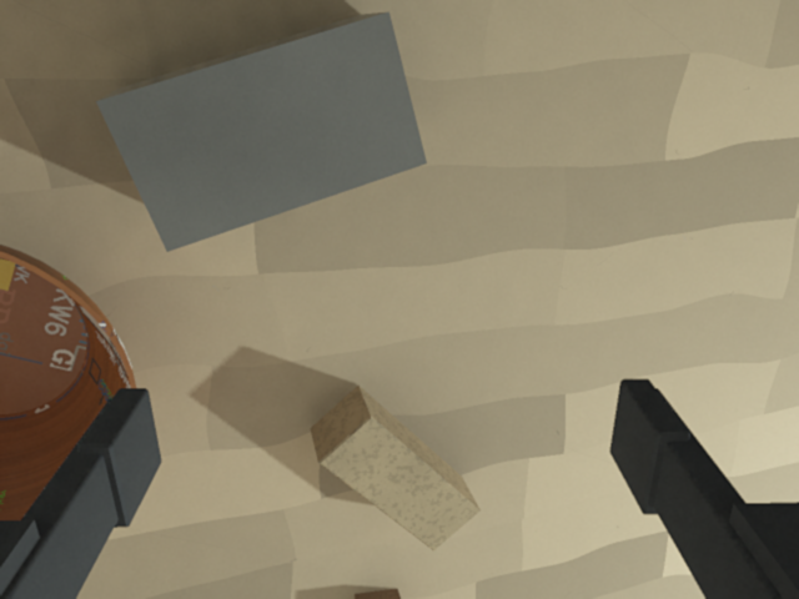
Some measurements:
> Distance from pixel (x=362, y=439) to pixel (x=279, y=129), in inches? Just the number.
5.7
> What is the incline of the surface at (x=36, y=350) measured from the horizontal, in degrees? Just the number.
0
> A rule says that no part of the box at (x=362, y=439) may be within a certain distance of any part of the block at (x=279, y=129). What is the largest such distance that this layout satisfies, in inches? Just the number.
4.2
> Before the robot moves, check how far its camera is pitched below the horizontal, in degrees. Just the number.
63
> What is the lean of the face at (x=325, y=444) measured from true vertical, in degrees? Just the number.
0
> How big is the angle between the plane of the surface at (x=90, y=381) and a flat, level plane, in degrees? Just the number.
61
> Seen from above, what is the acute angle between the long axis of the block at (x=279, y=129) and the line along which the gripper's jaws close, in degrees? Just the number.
15
